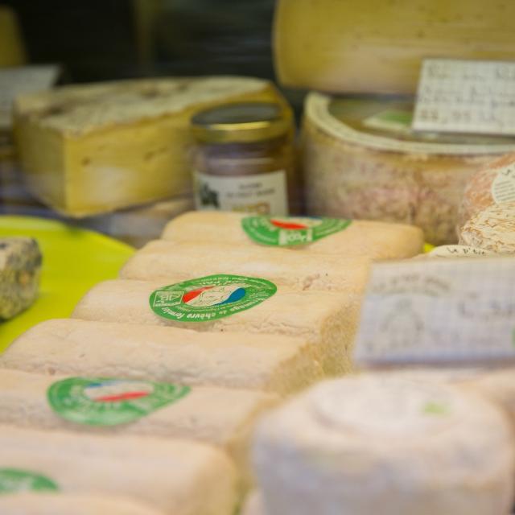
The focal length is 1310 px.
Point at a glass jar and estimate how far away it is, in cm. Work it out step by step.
Location: (244, 158)
Opposite edges: (237, 103), (251, 212)
Span in the image = √((251 - 237)² + (212 - 103)²) = 110 px
Actual span ≈ 7.0 cm
Depth = focal length · actual span / span in the image = 1310 · 7.0 / 110 = 83.4 cm
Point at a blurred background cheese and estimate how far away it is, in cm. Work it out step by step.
Location: (118, 139)
Opposite edges: (22, 166), (275, 91)
Span in the image = √((275 - 22)² + (166 - 91)²) = 264 px
Actual span ≈ 18.3 cm
Depth = focal length · actual span / span in the image = 1310 · 18.3 / 264 = 90.8 cm
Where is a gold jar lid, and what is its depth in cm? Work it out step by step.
Location: (241, 122)
Opposite edges: (191, 126), (290, 119)
Span in the image = √((290 - 191)² + (126 - 119)²) = 99 px
Actual span ≈ 6.4 cm
Depth = focal length · actual span / span in the image = 1310 · 6.4 / 99 = 84.7 cm
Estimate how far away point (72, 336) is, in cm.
65.1
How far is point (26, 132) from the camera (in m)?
0.95
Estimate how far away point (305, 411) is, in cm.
52.6
